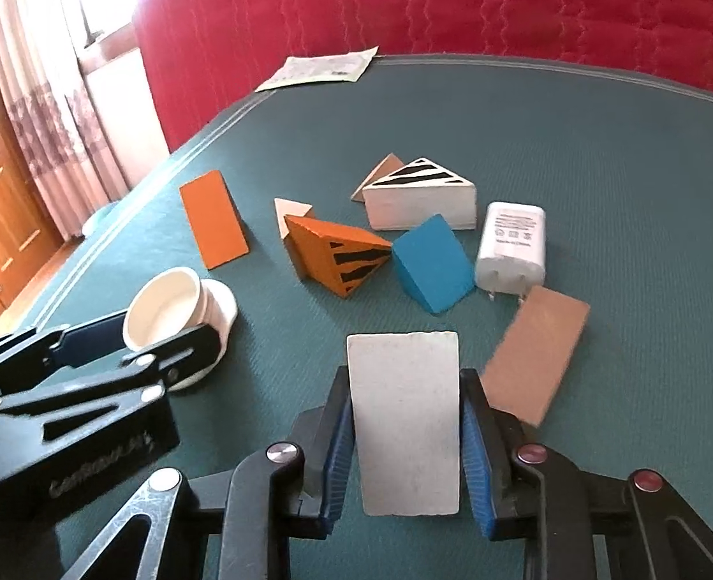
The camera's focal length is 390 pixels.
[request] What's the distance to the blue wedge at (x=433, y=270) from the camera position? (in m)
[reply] 0.174 m
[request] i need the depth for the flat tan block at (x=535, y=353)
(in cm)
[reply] 13.5 cm
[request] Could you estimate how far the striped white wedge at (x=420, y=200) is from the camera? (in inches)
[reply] 7.8 in
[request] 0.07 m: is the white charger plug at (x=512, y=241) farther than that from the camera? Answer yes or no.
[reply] yes
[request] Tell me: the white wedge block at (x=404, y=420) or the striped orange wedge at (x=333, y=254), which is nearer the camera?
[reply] the white wedge block
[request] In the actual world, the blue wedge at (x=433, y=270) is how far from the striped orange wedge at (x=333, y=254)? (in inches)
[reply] 1.8 in
